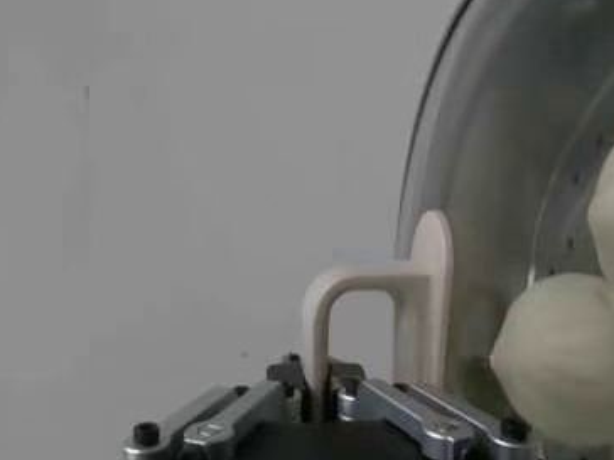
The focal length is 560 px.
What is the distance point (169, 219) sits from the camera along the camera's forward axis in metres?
0.48

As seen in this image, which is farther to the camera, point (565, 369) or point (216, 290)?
point (216, 290)

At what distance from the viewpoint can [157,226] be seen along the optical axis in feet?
1.57

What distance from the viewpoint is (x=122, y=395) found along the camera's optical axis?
19.21 inches

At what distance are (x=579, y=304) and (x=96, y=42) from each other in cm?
41.7

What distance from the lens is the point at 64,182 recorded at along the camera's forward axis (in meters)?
0.47

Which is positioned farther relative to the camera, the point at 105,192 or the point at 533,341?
the point at 105,192

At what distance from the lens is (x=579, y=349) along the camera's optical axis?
22.8 cm

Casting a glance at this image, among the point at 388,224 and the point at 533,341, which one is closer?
the point at 533,341

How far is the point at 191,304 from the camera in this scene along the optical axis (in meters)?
0.49

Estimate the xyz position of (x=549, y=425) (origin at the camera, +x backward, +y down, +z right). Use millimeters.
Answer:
(-244, 85, 106)

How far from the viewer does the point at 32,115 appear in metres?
0.47

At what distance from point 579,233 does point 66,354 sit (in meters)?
0.42

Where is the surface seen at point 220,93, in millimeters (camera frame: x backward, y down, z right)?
(-473, -116, -75)

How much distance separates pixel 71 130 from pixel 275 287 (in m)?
0.22

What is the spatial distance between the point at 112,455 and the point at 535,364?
15.76 inches

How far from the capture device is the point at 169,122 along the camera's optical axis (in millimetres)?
473

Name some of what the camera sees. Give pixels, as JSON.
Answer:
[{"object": "glass lid", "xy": [498, 127]}]
